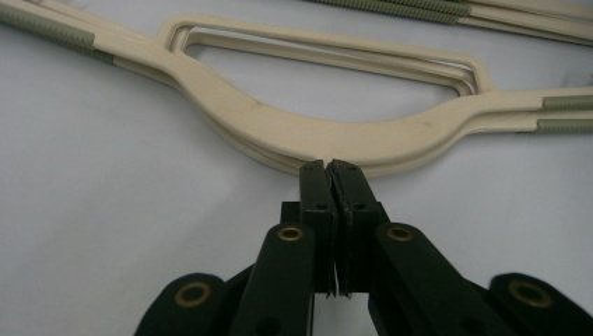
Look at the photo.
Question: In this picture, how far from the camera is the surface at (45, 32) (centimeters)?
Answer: 14.2 cm.

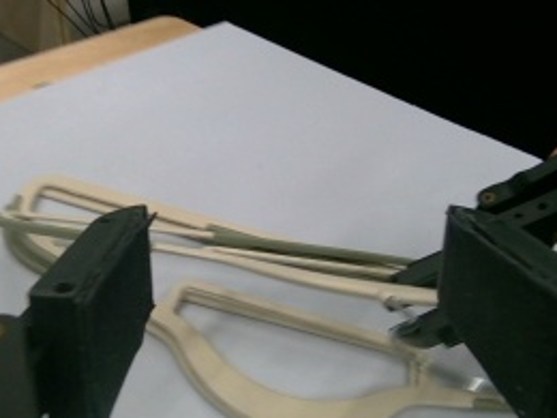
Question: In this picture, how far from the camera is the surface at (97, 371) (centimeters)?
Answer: 7.1 cm.

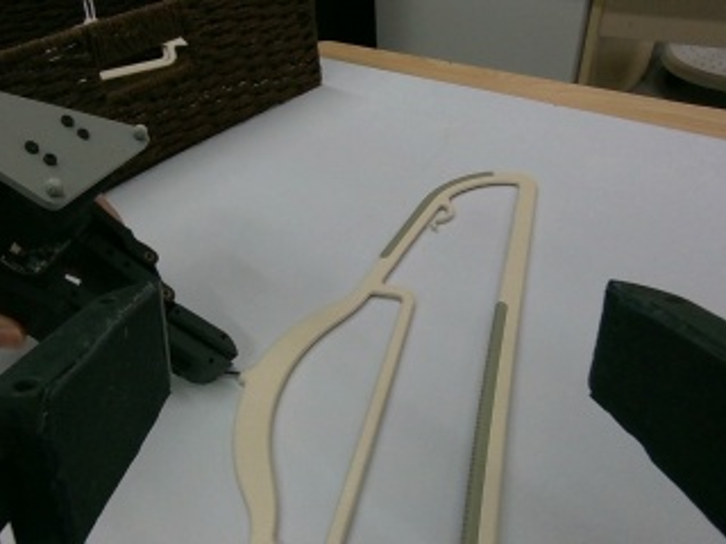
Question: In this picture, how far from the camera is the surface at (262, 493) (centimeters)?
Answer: 20.4 cm.

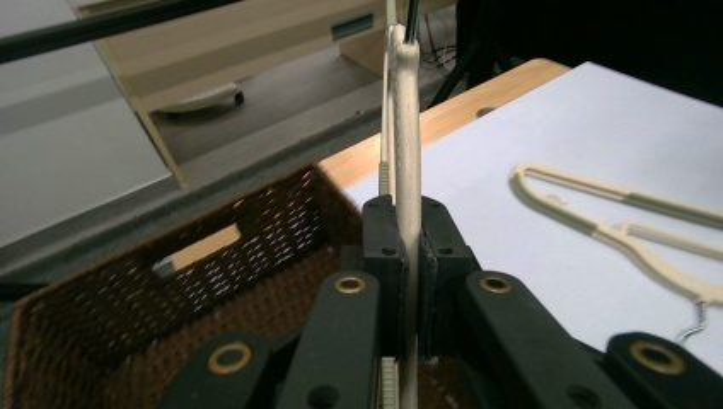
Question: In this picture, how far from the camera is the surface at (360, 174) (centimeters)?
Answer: 54.9 cm.

